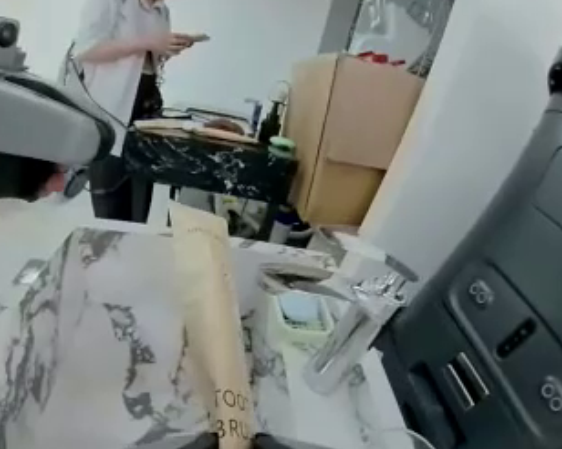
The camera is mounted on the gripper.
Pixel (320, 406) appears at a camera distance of 26.6 centimeters.
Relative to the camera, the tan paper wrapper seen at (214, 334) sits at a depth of 11.1 centimeters.
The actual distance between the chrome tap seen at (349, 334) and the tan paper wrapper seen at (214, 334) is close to 18.6 centimeters.
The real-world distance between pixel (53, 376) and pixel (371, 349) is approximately 44.2 centimeters.
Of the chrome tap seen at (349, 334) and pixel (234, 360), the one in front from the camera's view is pixel (234, 360).
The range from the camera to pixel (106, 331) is 38.0 centimeters.
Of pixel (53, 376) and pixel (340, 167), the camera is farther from pixel (340, 167).
